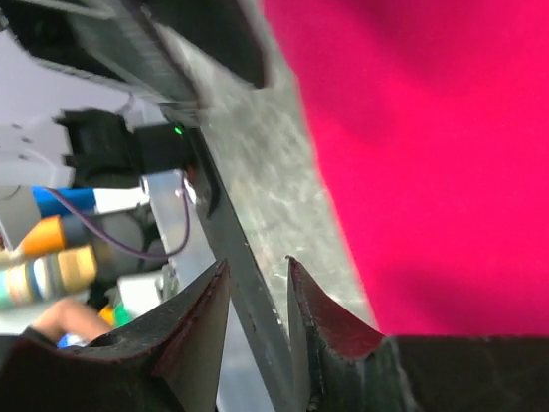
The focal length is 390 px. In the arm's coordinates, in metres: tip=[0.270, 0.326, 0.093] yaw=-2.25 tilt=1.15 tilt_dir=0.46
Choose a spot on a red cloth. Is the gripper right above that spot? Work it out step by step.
Red cloth: pixel (441, 88)
Going straight down, the gripper lands at: (414, 225)
Gap right in the picture ≈ 0.002 m
Gap up in the picture ≈ 0.061 m
Picture right, in the arm's axes = (cos(yaw), sin(yaw)) = (cos(-2.25), sin(-2.25)) = (-0.628, -0.778)
Picture up, in the arm's axes = (-sin(yaw), cos(yaw)) = (0.778, -0.628)
Move = gap right * picture right + gap up * picture up = 0.002 * (-0.628, -0.778) + 0.061 * (0.778, -0.628) = (0.046, -0.040) m
Target = tip + move = (0.270, 0.326) + (0.046, -0.040) = (0.316, 0.286) m
Length of the move = sqrt(0.046^2 + (-0.040)^2) = 0.061 m
Lined up (within 0.02 m)? 0.061 >= 0.02, so no
